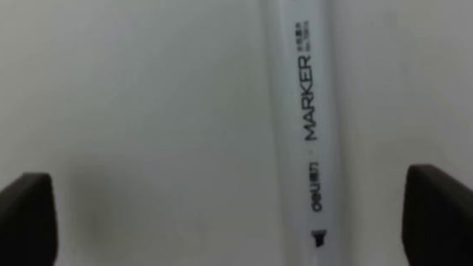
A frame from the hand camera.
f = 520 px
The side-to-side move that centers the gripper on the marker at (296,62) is 2 cm right.
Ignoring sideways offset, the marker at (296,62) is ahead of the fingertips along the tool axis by 2 cm.
